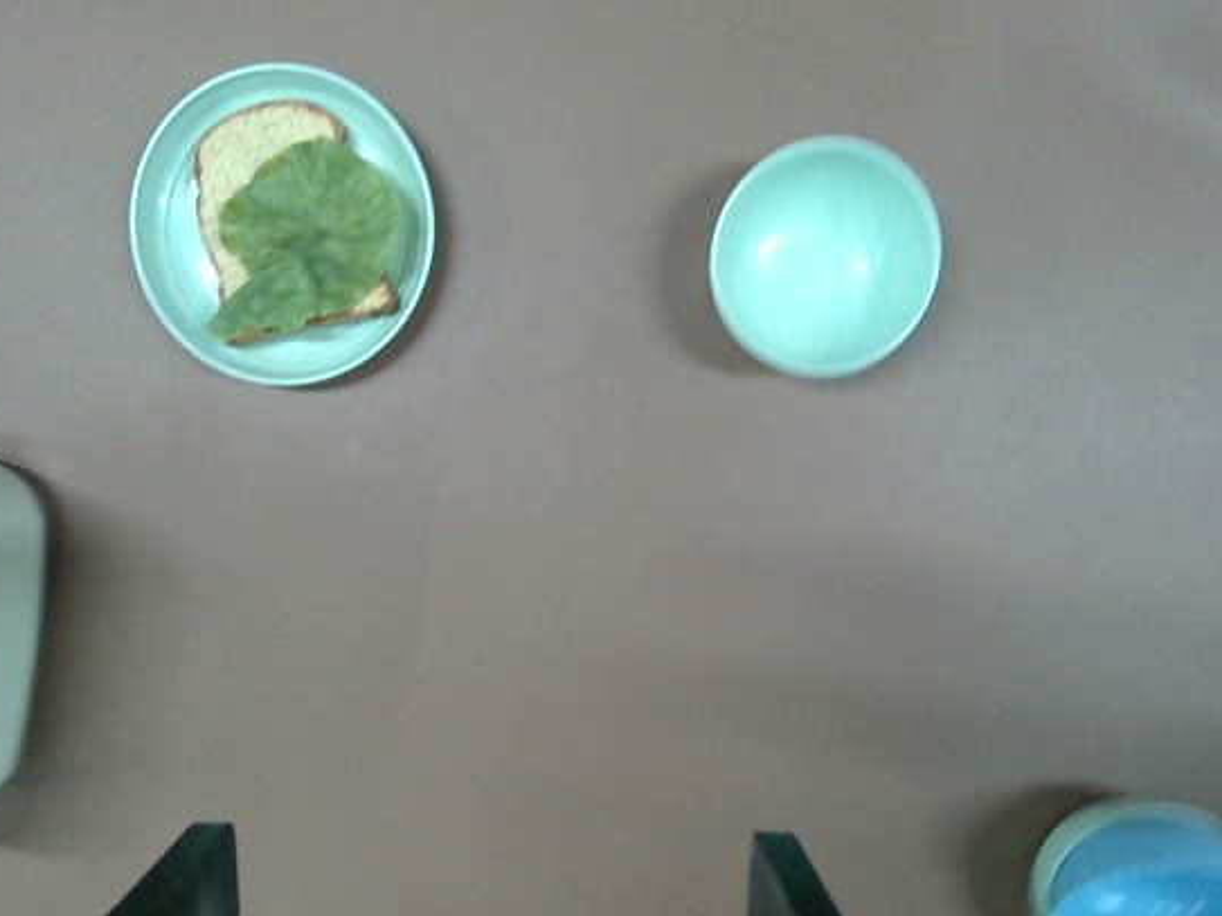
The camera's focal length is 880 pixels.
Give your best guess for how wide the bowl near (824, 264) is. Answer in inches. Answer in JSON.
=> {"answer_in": 5.3}
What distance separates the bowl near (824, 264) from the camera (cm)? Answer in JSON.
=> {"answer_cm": 56.1}
